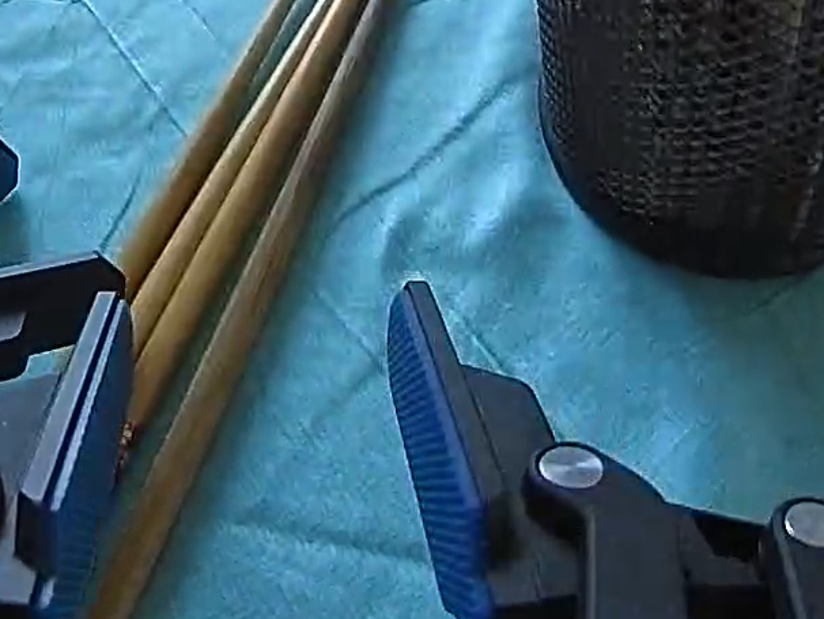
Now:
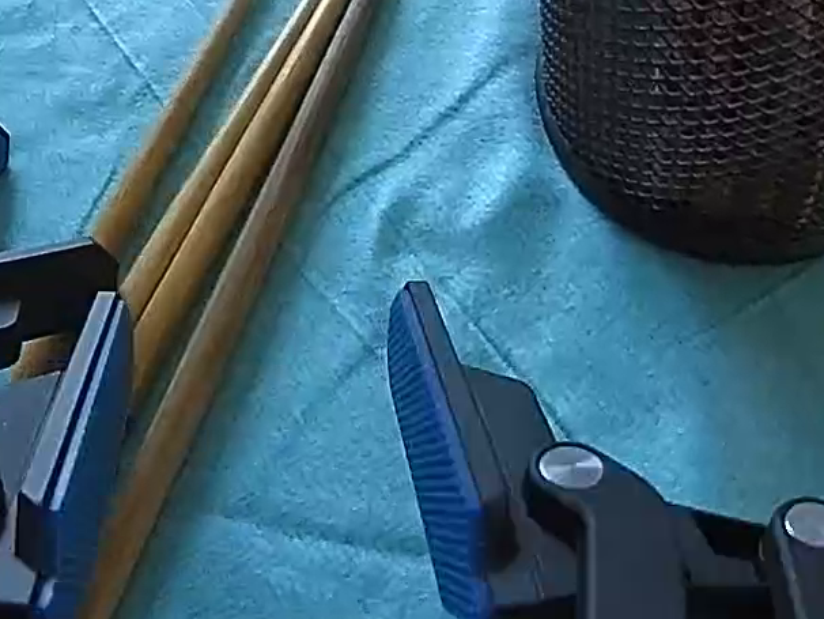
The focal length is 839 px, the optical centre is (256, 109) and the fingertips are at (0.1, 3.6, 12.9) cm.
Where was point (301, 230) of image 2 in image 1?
[310, 247]
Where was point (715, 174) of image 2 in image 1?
[708, 192]
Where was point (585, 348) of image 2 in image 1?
[584, 361]
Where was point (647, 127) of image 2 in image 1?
[640, 147]
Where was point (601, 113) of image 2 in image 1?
[597, 134]
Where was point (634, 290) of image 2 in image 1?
[632, 304]
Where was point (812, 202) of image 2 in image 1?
[804, 216]
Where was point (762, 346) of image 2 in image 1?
[757, 356]
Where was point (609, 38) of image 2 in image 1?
[602, 64]
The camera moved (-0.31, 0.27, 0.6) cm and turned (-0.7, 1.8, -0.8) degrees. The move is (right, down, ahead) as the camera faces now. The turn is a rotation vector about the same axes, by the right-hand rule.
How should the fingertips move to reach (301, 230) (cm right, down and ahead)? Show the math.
In image 1: (310, 247)
Lens distortion: small
Corrected for the turn = (310, 247) rotated by (0.7, -1.8, 0.8) degrees = (282, 237)
Shift in x = 282 - 301 = -19 px
Pixels from centre = 282 - 256 = 26 px
Depth = (focal length * move right - pixels from centre * move ahead) / shift = (839 * (-0.31) - 26 * 0.6) / (-19) = (-260.09 - 15.6) / (-19) = -275.69 / (-19) = 14.5 cm
Right of the camera = (x - centre x) * depth / focal length = (301 - 256) * 14.5 / 839 = 0.8 cm
Down from the camera = (y - centre y) * depth / focal length = (230 - 109) * 14.5 / 839 = 2.1 cm
From the fingertips = (right, down, depth) - fingertips = (0.8, 2.1, 14.5) - (0.1, 3.6, 12.9) = (0.7, -1.5, 1.6) cm
If I closed now, would that point be between the fingertips? no
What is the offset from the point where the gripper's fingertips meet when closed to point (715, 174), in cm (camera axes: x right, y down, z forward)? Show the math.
In image 1: (708, 192)
Lens distortion: noticeable, but triangulation still works here
Corrected for the turn = (708, 192) rotated by (0.7, -1.8, 0.8) degrees = (673, 186)
Shift in x = 673 - 715 = -42 px
Pixels from centre = 673 - 256 = 417 px
Depth = (focal length * move right - pixels from centre * move ahead) / shift = (839 * (-0.31) - 417 * 0.6) / (-42) = (-260.09 - 250.2) / (-42) = -510.29 / (-42) = 12.1 cm
Right of the camera: about 7.5 cm
Down from the camera: about 1.1 cm
From the fingertips = (right, down, depth) - fingertips = (7.5, 1.1, 12.1) - (0.1, 3.6, 12.9) = (7.4, -2.5, -0.8) cm
If I closed now, would that point be between the fingertips? no
